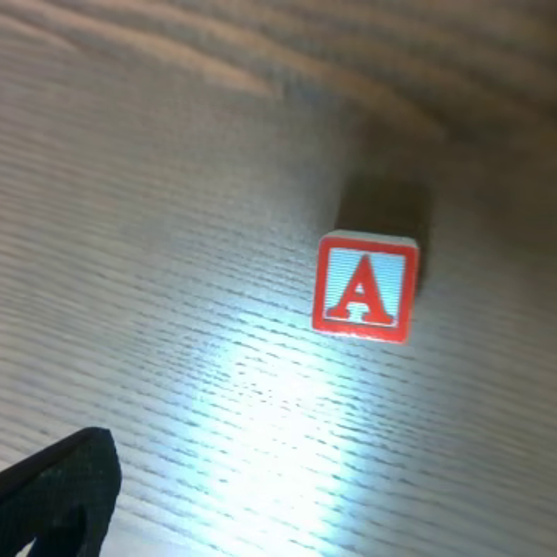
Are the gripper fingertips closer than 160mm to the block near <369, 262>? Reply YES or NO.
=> YES.
